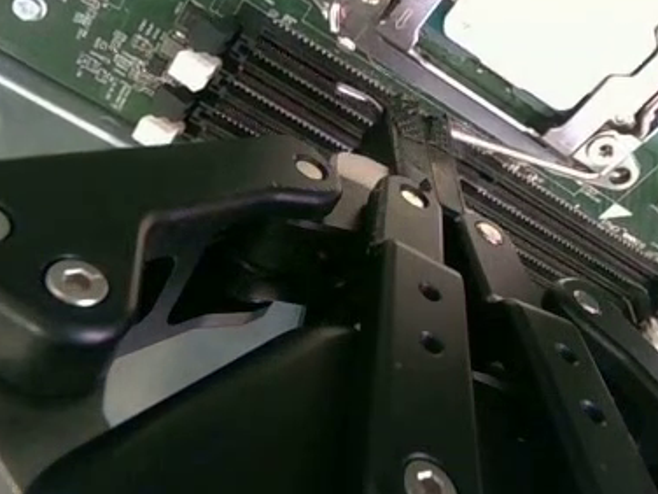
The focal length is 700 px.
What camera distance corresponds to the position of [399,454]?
0.218 ft

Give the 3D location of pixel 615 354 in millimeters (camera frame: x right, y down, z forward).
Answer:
(44, 16, 105)

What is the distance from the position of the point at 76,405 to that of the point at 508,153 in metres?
0.132

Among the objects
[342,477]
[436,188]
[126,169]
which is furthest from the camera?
[436,188]

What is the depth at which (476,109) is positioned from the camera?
16.8cm

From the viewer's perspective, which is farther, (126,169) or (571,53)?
(571,53)

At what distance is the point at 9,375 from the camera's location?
0.070 meters

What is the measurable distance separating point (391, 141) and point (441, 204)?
0.020 metres

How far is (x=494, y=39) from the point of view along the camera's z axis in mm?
149

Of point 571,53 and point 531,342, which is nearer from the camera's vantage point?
point 531,342

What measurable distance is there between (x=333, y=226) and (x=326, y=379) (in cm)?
3.4

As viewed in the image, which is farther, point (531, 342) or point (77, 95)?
point (77, 95)

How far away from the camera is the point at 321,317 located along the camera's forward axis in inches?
4.34

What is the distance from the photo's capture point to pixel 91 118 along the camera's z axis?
0.178 m

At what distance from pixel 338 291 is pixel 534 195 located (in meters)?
0.092

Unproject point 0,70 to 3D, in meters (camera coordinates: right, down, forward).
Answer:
(-0.081, -0.043, 0.170)

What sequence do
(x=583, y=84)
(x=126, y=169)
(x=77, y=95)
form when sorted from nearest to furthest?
(x=126, y=169), (x=583, y=84), (x=77, y=95)

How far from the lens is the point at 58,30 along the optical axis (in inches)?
6.59

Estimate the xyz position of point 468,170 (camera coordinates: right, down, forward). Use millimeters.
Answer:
(36, -20, 177)

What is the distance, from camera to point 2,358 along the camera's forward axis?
0.069 metres

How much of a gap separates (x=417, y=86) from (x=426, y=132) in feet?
0.078

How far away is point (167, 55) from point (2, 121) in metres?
0.044

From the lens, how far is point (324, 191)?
108 millimetres
